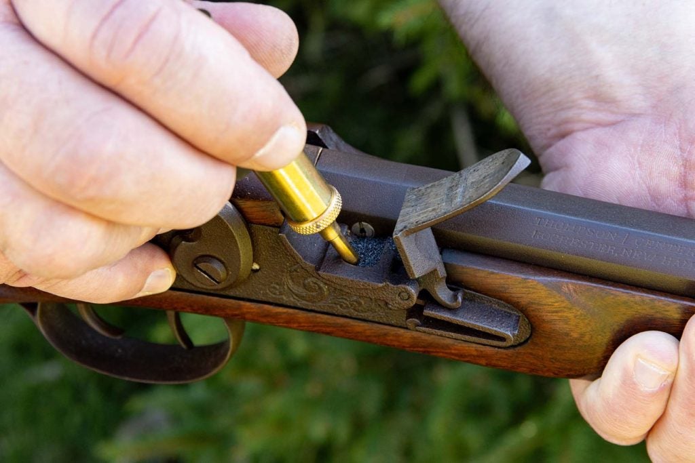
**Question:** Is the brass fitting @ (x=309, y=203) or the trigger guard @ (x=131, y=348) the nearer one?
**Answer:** The brass fitting.

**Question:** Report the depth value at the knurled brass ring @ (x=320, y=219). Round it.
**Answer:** 27 centimeters.

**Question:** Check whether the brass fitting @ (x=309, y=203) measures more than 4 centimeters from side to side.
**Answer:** No.

